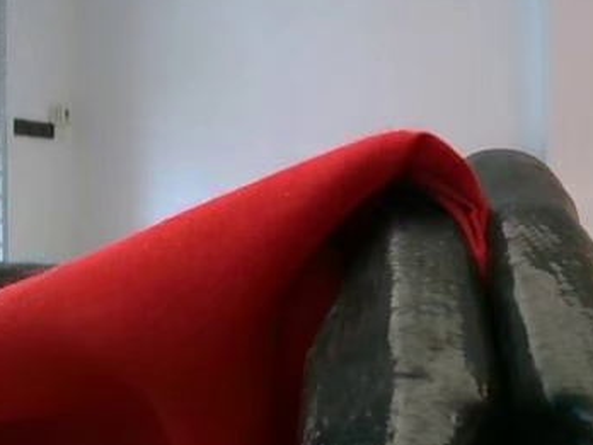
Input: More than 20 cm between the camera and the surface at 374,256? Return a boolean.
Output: false
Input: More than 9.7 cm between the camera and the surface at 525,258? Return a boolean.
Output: false
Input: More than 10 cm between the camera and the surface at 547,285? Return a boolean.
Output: false
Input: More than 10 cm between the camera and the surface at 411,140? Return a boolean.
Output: false
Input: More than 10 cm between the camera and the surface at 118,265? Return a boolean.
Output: false
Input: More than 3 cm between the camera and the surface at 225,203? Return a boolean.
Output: true
